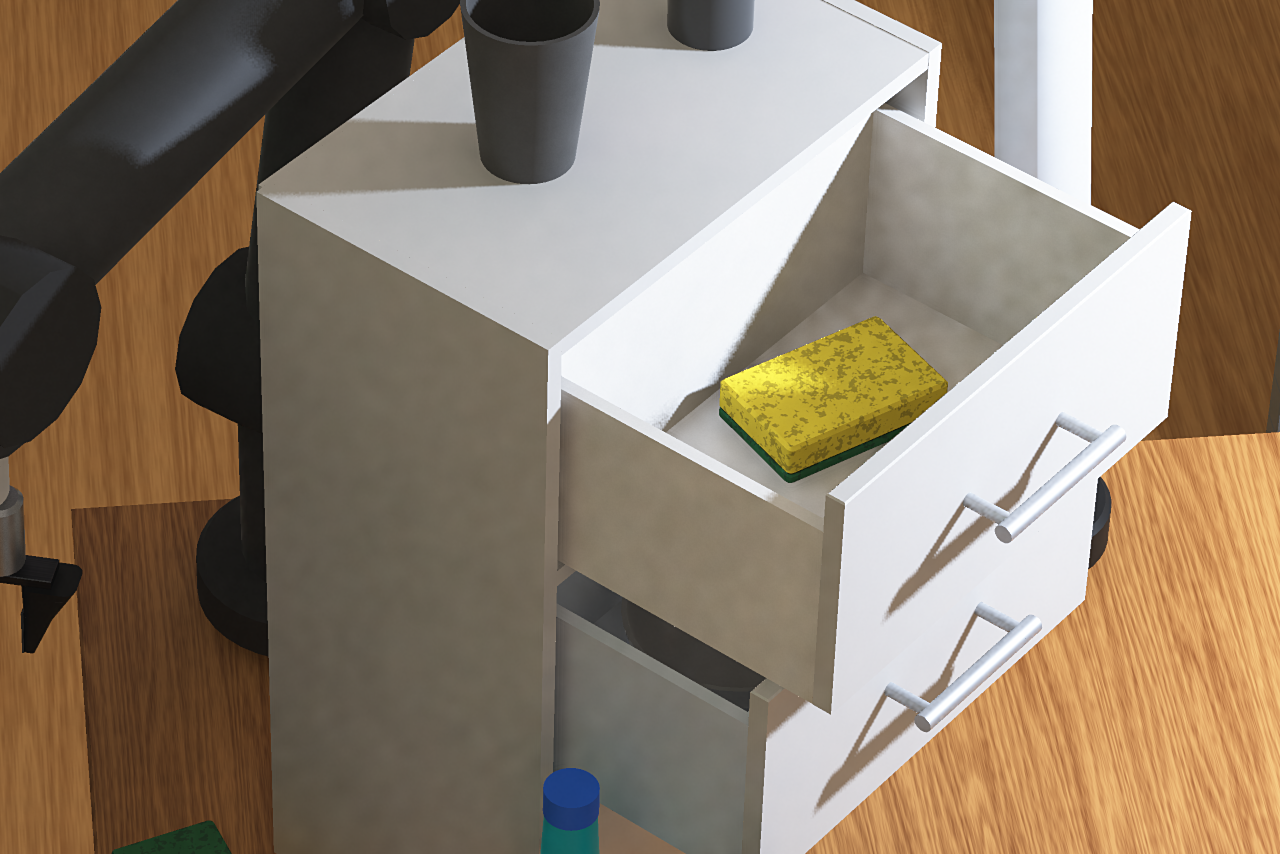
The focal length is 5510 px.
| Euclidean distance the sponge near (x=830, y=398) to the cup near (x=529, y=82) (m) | 0.26 |
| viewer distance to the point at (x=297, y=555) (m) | 3.02 |
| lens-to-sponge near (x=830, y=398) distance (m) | 2.96 |
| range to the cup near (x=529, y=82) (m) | 2.83 |
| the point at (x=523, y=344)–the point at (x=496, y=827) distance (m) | 0.36 |
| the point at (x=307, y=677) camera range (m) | 3.08 |
